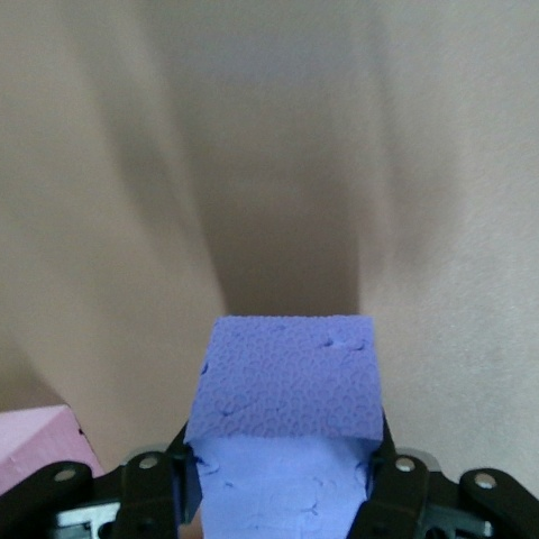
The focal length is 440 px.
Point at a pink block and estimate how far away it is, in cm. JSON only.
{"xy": [18, 442], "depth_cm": 23.5}
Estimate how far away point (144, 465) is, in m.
0.11
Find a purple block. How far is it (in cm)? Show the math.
Location: (283, 376)
Edges: (201, 377), (379, 381)
Span in the image = sqrt((379 - 201)**2 + (381 - 377)**2) = 178 px
Real span ~ 5.6 cm
Distance = focal length * real span / span in the image = 440 * 5.6 / 178 = 13.8 cm
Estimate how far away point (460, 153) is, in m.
0.17
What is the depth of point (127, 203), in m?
0.20
